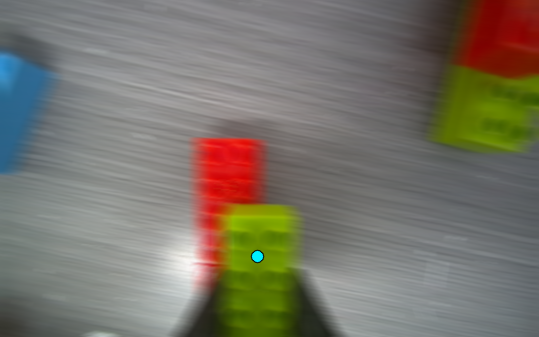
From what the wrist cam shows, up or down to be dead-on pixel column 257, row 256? Up
